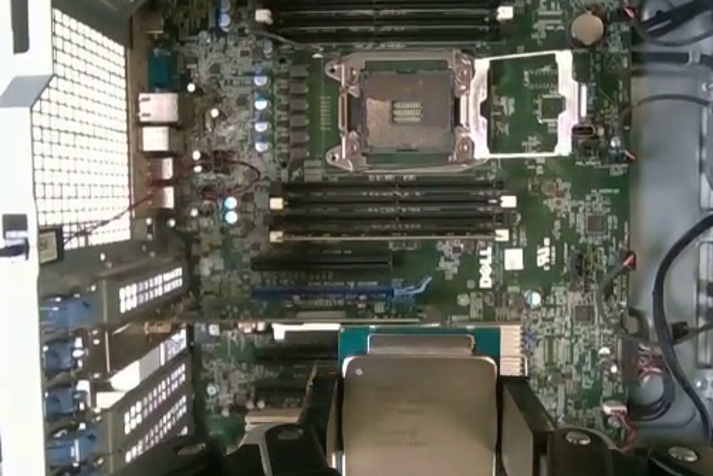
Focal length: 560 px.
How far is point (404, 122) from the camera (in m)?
0.36
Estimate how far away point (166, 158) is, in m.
0.35
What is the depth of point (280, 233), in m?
0.34
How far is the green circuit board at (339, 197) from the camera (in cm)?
36.1
